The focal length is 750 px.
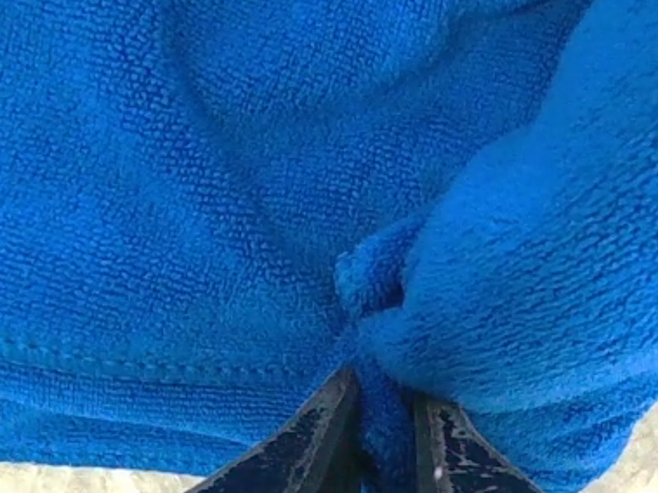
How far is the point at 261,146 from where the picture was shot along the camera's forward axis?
5.45 inches

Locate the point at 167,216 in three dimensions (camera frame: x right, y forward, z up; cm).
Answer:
(-2.7, 13.3, 0.5)

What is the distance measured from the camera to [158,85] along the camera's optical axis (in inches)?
5.00

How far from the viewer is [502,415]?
133mm

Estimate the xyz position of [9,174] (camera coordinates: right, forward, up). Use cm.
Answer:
(-5.2, 13.1, 1.2)

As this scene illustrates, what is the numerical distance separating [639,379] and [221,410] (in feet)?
0.255

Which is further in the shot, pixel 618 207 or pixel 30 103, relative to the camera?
pixel 30 103

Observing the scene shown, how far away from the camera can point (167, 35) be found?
0.128 metres

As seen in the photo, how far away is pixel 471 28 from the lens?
0.141 m

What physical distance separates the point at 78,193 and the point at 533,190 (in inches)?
2.97

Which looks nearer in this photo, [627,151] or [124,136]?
[627,151]

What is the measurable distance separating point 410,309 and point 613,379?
3.5 cm

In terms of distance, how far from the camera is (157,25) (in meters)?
0.127

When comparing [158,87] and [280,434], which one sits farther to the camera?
[158,87]

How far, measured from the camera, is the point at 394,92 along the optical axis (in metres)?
0.141

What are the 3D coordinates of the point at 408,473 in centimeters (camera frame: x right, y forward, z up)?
(1.4, 12.9, -4.0)

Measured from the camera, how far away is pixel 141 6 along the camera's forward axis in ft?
0.413

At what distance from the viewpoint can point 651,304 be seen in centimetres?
10.1

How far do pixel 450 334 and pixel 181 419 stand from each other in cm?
5.7

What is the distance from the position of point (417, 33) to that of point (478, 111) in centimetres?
1.9
